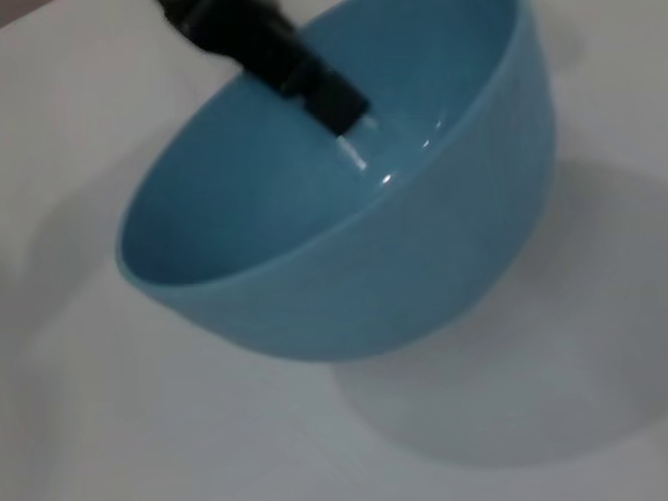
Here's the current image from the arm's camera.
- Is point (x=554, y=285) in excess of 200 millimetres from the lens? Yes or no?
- Yes.
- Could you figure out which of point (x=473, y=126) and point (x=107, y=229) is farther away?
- Point (x=107, y=229).
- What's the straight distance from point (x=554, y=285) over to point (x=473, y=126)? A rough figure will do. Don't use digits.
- One hundred thirty-seven millimetres.
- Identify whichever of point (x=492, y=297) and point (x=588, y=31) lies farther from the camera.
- Point (x=588, y=31).
